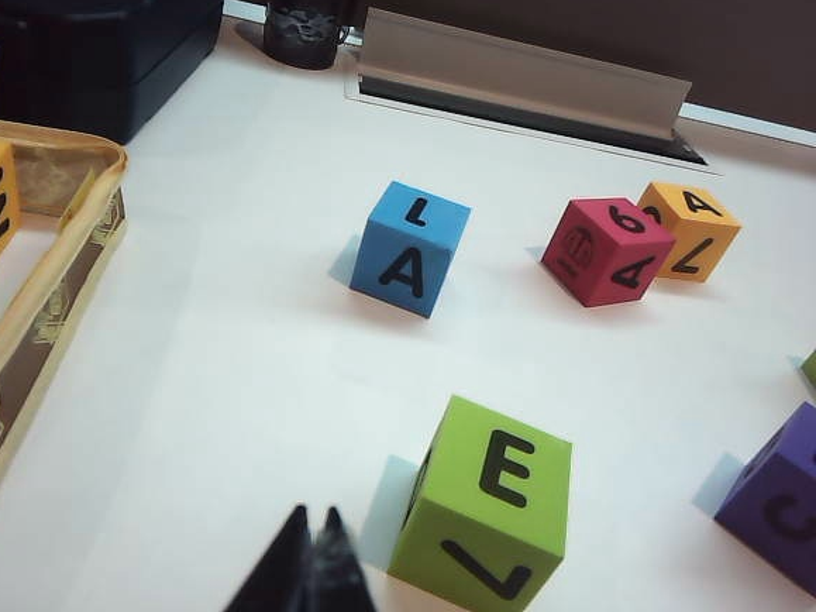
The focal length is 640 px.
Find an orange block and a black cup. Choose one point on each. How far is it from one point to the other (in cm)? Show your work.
Orange block: at (689, 230), depth ~ 44.4 cm
Black cup: at (312, 3), depth ~ 60.3 cm
Gap in the image plane ~ 35.7 cm
Depth gap = 60.3 - 44.4 = 15.9 cm
Total distance = sqrt(gap in the image plane**2 + depth gap**2) = sqrt(35.7**2 + 15.9**2) = 39.1 cm
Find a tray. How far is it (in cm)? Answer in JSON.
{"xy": [69, 239], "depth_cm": 27.8}
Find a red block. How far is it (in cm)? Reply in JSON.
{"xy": [608, 253], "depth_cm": 39.4}
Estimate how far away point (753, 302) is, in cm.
47.1
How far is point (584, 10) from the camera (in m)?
0.692
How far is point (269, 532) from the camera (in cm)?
24.5
